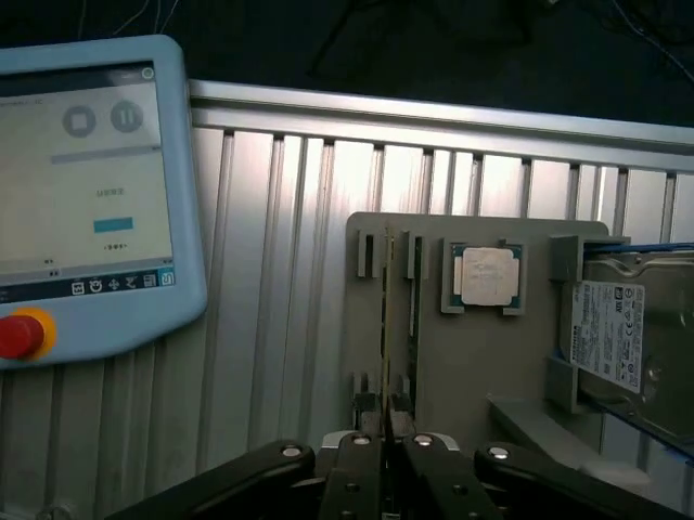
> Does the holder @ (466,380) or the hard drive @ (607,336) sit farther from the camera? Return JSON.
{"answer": "holder"}
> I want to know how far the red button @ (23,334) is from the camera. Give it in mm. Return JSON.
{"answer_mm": 284}
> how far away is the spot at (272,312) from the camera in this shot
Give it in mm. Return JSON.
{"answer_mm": 338}
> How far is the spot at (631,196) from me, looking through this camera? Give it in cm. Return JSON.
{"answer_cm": 34.6}
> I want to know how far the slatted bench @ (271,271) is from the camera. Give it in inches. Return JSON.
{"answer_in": 13.3}
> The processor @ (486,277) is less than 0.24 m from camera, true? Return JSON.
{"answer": false}
